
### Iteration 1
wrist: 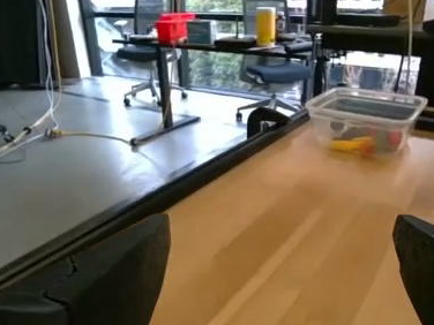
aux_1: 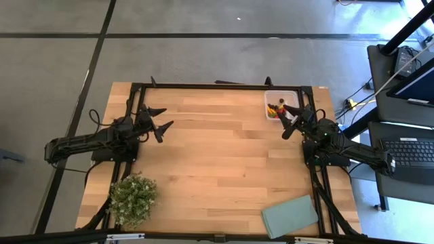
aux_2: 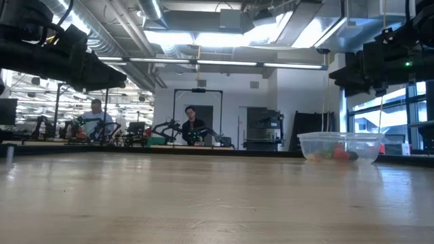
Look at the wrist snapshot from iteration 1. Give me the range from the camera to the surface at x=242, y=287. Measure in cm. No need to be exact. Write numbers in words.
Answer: Thirty-two centimetres.

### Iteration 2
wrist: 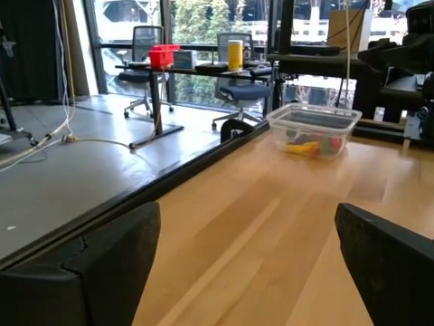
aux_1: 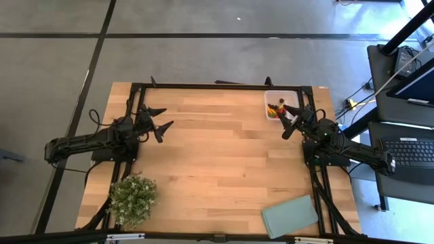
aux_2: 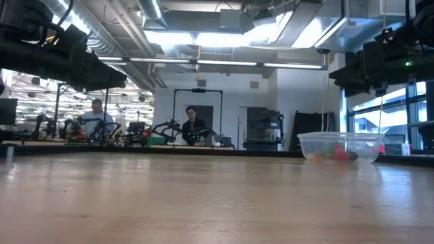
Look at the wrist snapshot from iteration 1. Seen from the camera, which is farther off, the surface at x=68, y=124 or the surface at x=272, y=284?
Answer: The surface at x=68, y=124.
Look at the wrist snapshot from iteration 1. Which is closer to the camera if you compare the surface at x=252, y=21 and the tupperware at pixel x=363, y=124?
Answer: The tupperware at pixel x=363, y=124.
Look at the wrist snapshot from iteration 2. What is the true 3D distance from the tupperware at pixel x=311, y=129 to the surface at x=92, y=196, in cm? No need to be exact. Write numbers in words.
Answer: One hundred ninety-one centimetres.
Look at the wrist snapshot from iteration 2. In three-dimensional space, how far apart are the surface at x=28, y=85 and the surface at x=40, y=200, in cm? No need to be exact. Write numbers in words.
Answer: Three hundred twelve centimetres.
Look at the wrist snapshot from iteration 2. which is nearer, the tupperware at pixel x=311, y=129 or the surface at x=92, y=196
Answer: The tupperware at pixel x=311, y=129.
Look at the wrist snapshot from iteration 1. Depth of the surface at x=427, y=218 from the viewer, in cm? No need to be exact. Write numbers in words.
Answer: Forty-one centimetres.
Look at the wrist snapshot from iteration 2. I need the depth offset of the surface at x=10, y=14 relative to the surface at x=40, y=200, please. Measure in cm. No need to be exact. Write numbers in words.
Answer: One hundred ninety-four centimetres.
